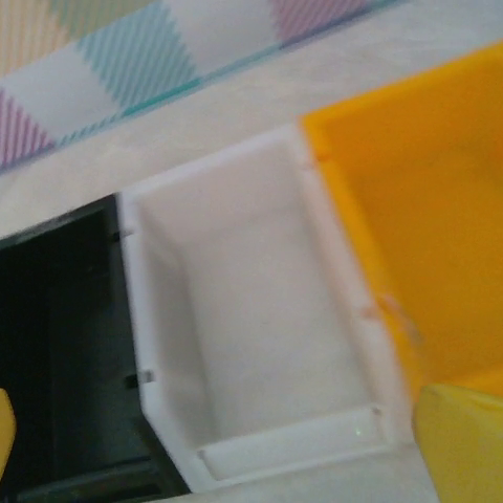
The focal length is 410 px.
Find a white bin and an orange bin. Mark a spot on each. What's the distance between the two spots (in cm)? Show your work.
White bin: pixel (270, 376), depth ≈ 26.6 cm
Orange bin: pixel (432, 159), depth ≈ 28.6 cm
Difference across the image ≈ 18.6 cm
Depth difference = 28.6 - 26.6 = 2.0 cm
Straight-line distance = √(difference across the image² + depth difference²) = √(18.6² + 2.0²) = 18.7 cm
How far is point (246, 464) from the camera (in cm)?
21.4
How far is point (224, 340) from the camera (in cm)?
28.7
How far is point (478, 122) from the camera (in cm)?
25.9
